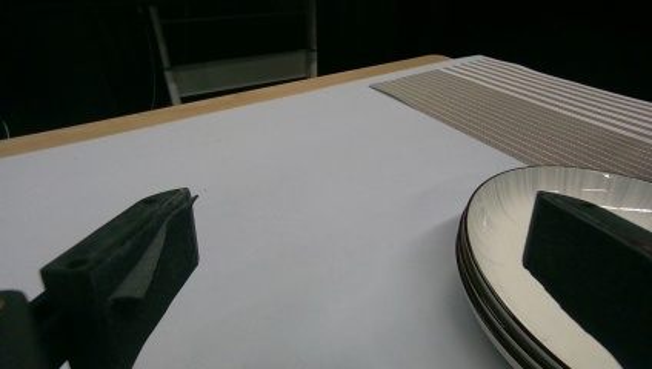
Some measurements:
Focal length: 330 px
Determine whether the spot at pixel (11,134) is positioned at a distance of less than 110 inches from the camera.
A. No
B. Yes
B. Yes
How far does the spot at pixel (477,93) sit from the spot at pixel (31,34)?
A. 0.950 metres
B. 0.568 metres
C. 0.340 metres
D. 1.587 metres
D. 1.587 metres
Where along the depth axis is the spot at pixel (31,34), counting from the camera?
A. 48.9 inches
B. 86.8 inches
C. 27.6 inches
A. 48.9 inches
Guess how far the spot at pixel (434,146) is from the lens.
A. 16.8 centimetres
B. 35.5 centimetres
B. 35.5 centimetres
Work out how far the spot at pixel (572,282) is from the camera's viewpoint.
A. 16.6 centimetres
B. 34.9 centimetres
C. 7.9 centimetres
C. 7.9 centimetres
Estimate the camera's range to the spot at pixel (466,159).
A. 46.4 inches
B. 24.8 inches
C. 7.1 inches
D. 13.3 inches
D. 13.3 inches
